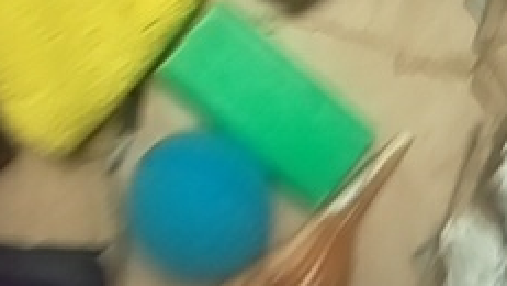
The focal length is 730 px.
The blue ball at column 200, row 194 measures 3.9 cm across.
